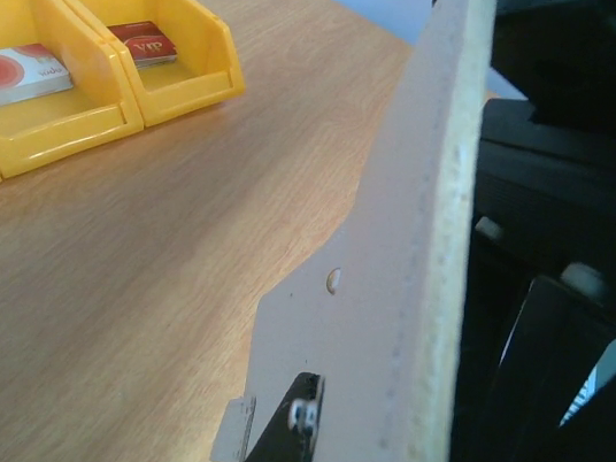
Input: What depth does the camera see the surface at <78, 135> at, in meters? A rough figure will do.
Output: It's roughly 0.38 meters from the lens.
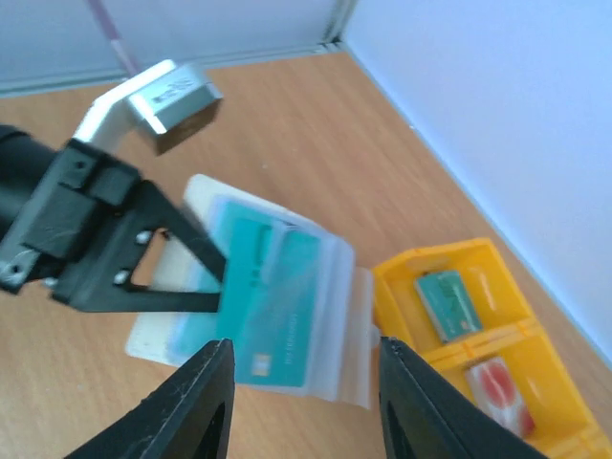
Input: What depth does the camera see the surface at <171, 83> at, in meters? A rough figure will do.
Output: It's roughly 0.19 meters from the lens.
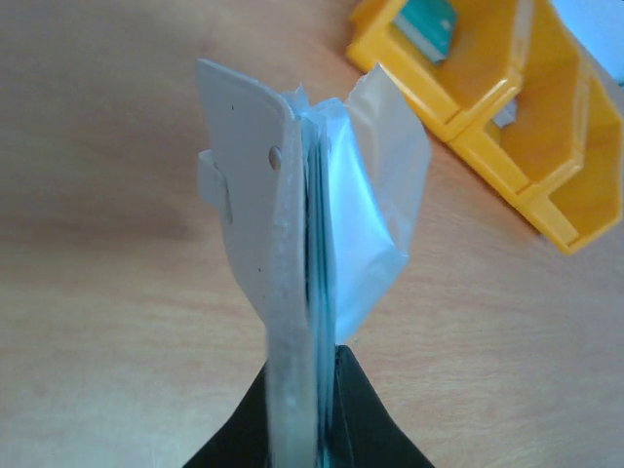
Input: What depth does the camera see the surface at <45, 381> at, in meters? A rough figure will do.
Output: It's roughly 0.17 meters from the lens.
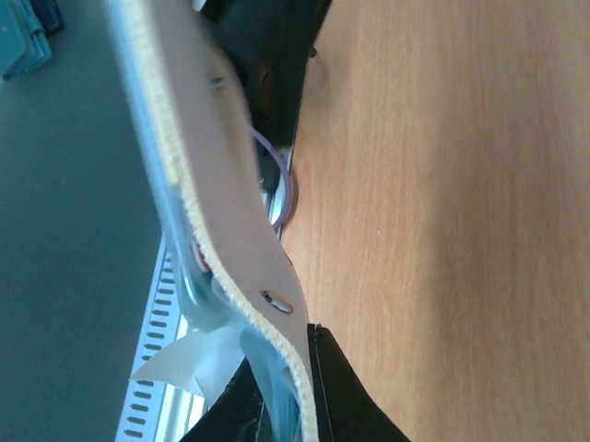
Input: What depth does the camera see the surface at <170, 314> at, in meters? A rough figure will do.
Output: It's roughly 0.36 meters from the lens.
